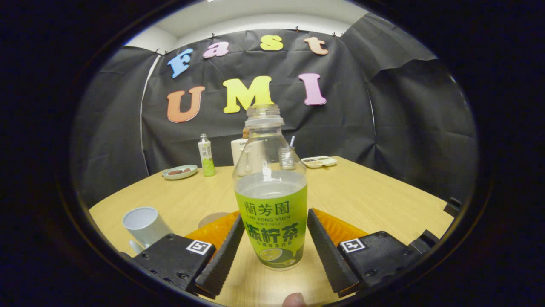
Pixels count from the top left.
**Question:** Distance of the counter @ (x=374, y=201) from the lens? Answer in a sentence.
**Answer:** The camera is 0.237 m from the counter @ (x=374, y=201).

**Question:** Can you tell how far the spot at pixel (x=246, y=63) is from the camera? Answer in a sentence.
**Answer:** I'd say 0.727 m.

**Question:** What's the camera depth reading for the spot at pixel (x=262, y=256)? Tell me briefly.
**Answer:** About 0.106 m from the camera.

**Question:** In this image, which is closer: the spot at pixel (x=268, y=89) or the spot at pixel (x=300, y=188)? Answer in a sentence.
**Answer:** The nearer one is the spot at pixel (x=300, y=188).

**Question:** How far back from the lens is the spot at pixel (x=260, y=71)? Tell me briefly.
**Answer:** 0.743 m.

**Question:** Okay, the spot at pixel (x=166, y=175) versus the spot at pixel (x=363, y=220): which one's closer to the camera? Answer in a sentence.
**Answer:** The nearer one is the spot at pixel (x=363, y=220).

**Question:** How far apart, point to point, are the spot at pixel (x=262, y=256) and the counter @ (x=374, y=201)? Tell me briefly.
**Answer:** Around 0.273 m.

